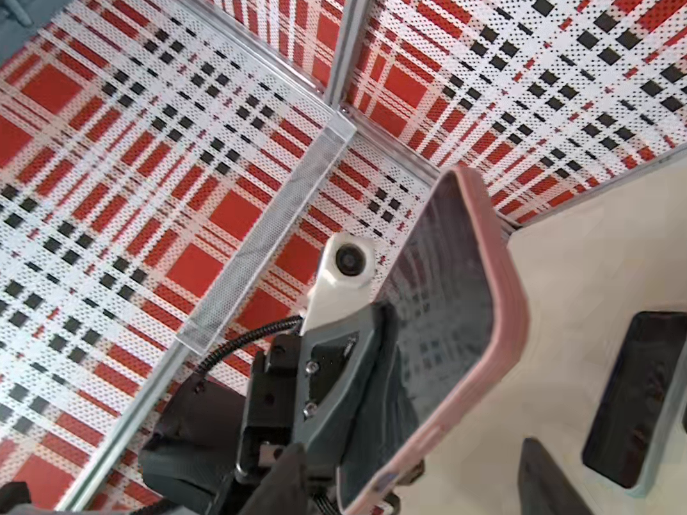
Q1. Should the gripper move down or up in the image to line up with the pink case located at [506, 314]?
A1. up

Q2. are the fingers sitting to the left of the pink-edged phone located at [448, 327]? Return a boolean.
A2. true

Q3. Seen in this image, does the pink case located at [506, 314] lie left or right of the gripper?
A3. right

